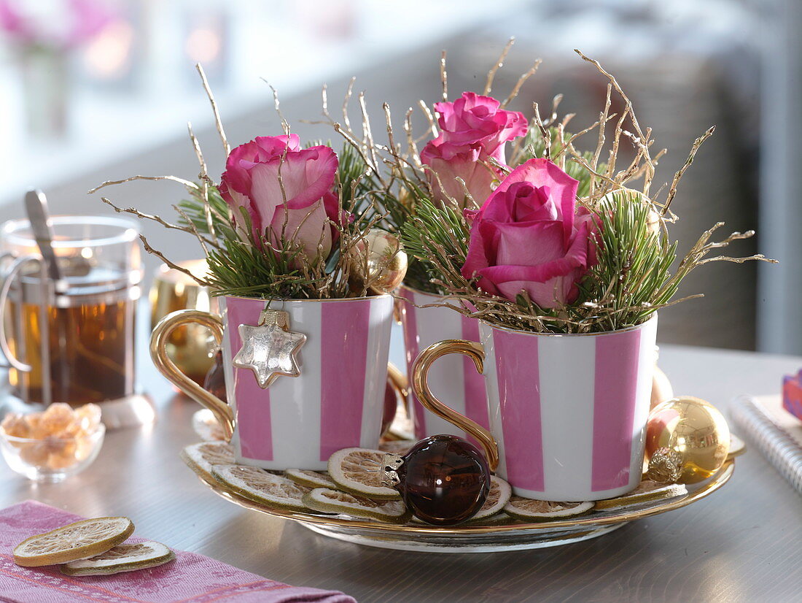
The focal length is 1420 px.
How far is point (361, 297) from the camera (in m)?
0.629
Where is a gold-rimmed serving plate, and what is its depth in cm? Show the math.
Location: (480, 531)
Endpoints: (219, 495), (728, 479)
Size in the image = sqrt((728 - 219)^2 + (495 - 479)^2) = 509 px
True size ≈ 21.5 cm
Distance = focal length * true size / size in the image = 1420 * 21.5 / 509 = 60.0 cm
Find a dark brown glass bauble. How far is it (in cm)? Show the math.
Location: (443, 479)
Endpoints: (398, 475), (489, 483)
Size in the image = sqrt((489 - 398)^2 + (483 - 475)^2) = 91 px
True size ≈ 3.8 cm
Distance = focal length * true size / size in the image = 1420 * 3.8 / 91 = 59.3 cm
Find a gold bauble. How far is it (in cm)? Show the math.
Location: (686, 440)
Endpoints: (660, 481), (709, 403)
Size in the image = sqrt((709 - 660)^2 + (481 - 403)^2) = 92 px
True size ≈ 4.1 cm
Distance = focal length * true size / size in the image = 1420 * 4.1 / 92 = 63.3 cm
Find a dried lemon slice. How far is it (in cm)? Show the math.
Location: (73, 541)
Endpoints: (14, 557), (133, 525)
Size in the image = sqrt((133 - 14)^2 + (557 - 525)^2) = 123 px
True size ≈ 5.1 cm
Distance = focal length * true size / size in the image = 1420 * 5.1 / 123 = 58.9 cm
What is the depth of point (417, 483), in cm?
58.7
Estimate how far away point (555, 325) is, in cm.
59.1
